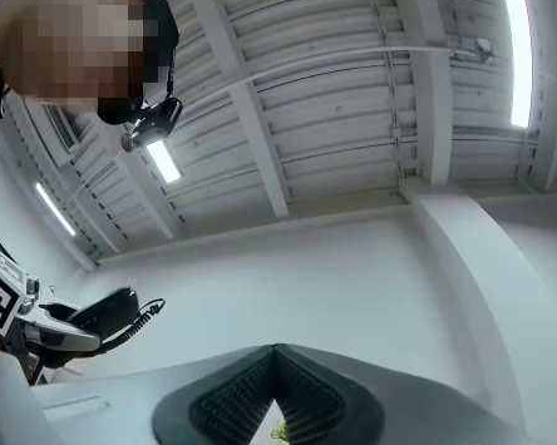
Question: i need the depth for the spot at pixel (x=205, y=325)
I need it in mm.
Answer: In this image, the depth of the spot at pixel (x=205, y=325) is roughly 1172 mm.

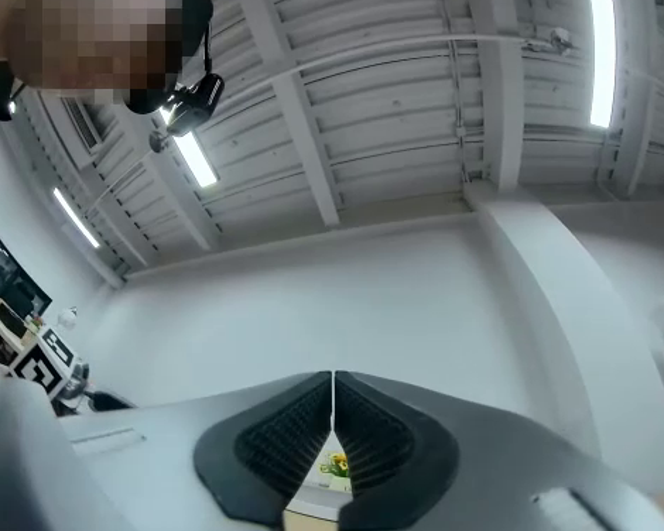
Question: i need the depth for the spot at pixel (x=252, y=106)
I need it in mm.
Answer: In this image, the depth of the spot at pixel (x=252, y=106) is roughly 1434 mm.

